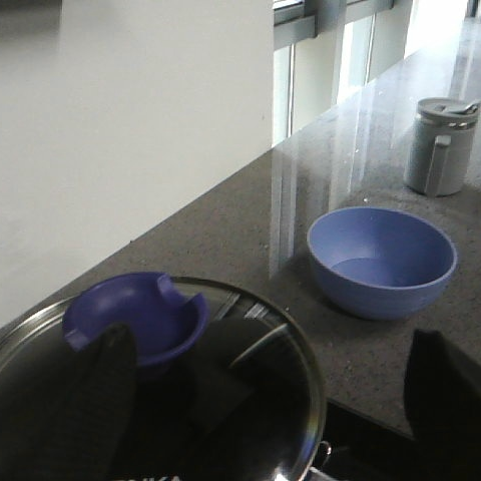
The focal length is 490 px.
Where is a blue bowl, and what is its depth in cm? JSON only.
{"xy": [382, 263], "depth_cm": 56.2}
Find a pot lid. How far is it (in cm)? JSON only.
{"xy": [235, 411], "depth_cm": 22.9}
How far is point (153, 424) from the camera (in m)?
0.220
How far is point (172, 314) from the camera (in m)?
0.231
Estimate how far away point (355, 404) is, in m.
0.407
